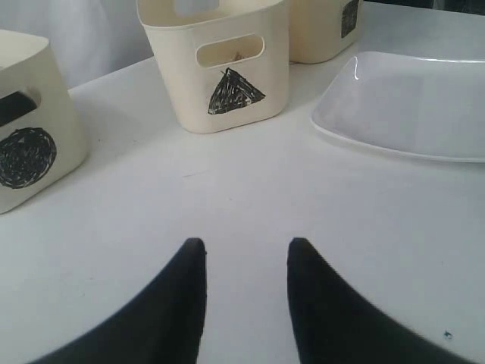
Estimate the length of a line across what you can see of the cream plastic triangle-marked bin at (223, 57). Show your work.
True size ≈ 16.0 cm
Opposite edges: (159, 66), (288, 66)
Size in pixels = 288 − 159 = 129 px
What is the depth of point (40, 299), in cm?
31.5
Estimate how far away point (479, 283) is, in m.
0.266
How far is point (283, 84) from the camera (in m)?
0.486
